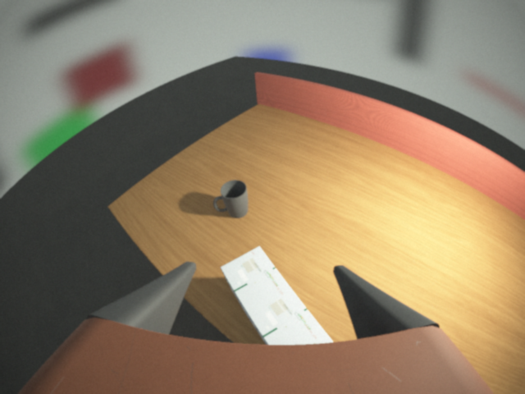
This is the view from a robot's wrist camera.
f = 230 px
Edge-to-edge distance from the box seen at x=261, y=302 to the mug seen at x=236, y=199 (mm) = 187
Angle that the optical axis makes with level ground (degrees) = 47
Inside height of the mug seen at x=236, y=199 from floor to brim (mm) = 86
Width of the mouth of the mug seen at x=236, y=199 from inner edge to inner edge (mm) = 69
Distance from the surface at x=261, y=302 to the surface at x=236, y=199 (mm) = 302
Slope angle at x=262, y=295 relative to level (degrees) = 0
